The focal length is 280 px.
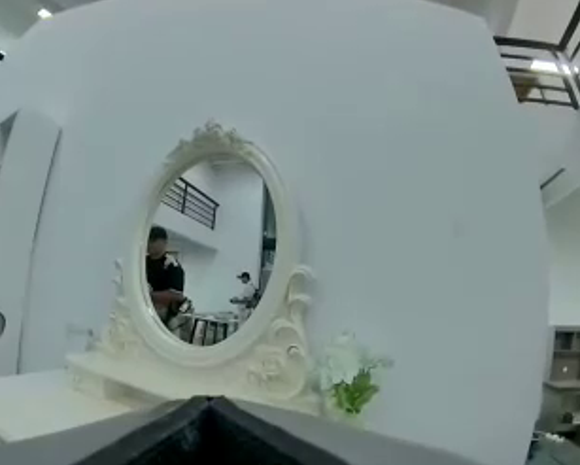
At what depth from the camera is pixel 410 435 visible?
21.99 inches

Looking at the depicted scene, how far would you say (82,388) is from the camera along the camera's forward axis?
57.9 centimetres

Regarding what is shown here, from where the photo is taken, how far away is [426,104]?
0.756 m

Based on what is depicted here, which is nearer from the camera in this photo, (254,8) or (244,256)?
(244,256)

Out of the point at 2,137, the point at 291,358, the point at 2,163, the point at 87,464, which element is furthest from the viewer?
the point at 2,137

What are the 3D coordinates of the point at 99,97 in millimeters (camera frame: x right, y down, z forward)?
(-889, -698, 1129)

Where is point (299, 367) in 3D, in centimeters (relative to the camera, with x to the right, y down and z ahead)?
(3.1, 30.1, 60.7)

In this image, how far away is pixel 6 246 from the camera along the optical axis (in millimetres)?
861

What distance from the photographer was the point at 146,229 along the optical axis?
825 mm

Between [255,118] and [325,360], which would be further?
[255,118]

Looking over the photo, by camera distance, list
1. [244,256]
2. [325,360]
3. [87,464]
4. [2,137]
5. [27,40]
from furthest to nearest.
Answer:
[27,40] > [2,137] > [244,256] > [325,360] > [87,464]

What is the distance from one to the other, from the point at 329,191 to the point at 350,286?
241 mm

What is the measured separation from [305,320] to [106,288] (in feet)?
2.130

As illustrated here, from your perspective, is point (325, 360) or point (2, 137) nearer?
point (325, 360)

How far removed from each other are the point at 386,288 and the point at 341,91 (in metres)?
0.556

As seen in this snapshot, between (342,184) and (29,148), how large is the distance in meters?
1.415

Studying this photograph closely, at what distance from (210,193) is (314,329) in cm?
48.6

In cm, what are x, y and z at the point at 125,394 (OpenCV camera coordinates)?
(-44.8, 46.4, 63.7)

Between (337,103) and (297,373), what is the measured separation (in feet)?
2.362

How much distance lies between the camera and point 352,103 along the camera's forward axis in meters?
0.798

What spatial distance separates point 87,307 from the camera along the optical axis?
0.826 metres

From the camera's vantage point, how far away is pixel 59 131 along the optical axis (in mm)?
1153

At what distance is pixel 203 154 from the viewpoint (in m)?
0.826
